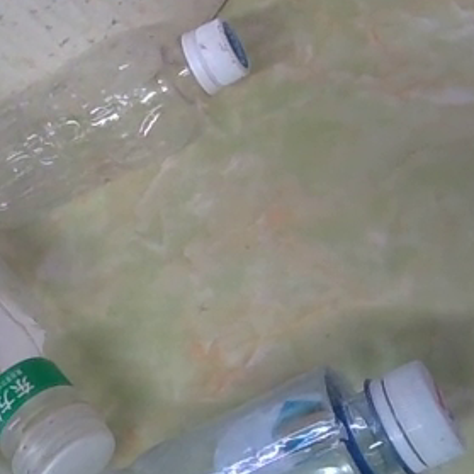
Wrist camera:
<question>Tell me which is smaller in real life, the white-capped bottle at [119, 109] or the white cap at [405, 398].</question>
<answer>white cap</answer>
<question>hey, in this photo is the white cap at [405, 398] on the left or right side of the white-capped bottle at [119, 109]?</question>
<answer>right</answer>
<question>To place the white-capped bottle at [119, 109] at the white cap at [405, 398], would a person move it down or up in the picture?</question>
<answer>down</answer>
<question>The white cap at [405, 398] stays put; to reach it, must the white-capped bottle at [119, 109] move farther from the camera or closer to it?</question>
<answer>closer</answer>
